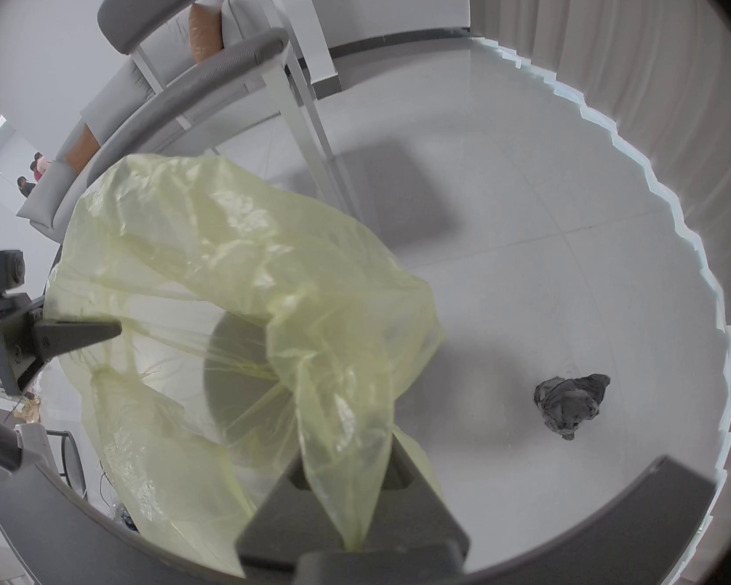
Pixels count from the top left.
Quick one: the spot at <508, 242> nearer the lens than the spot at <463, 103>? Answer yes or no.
Yes
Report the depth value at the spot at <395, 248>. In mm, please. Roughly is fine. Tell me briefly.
It's 528 mm away.
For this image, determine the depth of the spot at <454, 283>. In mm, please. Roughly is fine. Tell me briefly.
Estimated at 473 mm.
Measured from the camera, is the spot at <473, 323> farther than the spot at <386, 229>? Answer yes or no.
No
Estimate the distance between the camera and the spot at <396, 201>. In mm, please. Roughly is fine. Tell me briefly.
Approximately 578 mm.
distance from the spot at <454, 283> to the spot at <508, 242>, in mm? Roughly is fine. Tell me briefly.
175 mm
